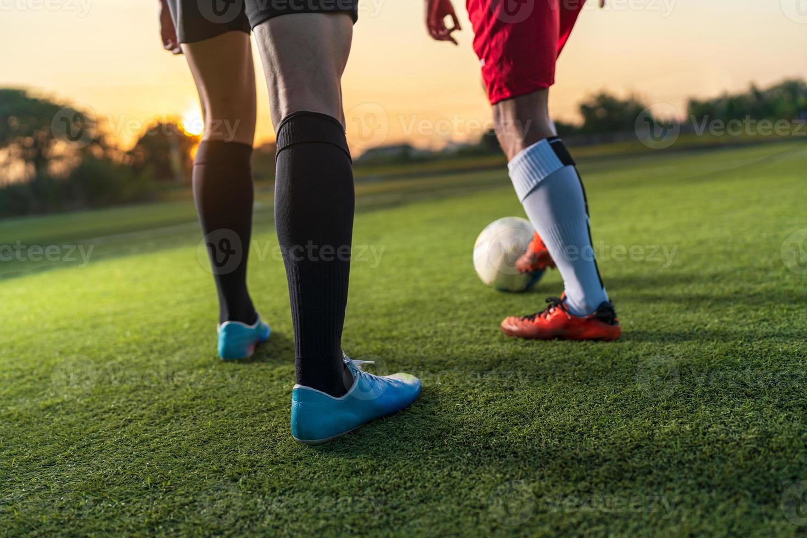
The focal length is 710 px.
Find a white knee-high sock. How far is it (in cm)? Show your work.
Position in the image: (559, 218)
Edge pixels: (533, 144), (592, 310)
Apparent size = √((592 - 533)² + (310 - 144)²) = 176 px
Physical size ≈ 34.3 cm
Distance from the camera = focal length × physical size / apparent size = 710 × 34.3 / 176 = 138.4 cm
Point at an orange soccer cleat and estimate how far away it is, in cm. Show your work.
Position in the image: (564, 324)
Edge pixels: (501, 324), (617, 323)
Apparent size = √((617 - 501)² + (324 - 323)²) = 116 px
Physical size ≈ 22.9 cm
Distance from the camera = focal length × physical size / apparent size = 710 × 22.9 / 116 = 140.2 cm
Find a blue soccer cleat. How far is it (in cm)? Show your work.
Position in the image: (349, 407)
Edge pixels: (291, 424), (419, 381)
Apparent size = √((419 - 291)² + (424 - 381)²) = 135 px
Physical size ≈ 20.2 cm
Distance from the camera = focal length × physical size / apparent size = 710 × 20.2 / 135 = 106.2 cm
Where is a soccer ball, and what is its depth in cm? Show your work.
Position in the image: (504, 254)
Edge pixels: (504, 218), (504, 290)
Apparent size = 290 - 218 = 72 px
Physical size ≈ 19.5 cm
Distance from the camera = focal length × physical size / apparent size = 710 × 19.5 / 72 = 192.3 cm
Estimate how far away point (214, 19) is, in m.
1.372
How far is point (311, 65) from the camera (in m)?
1.042
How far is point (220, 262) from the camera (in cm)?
148.3
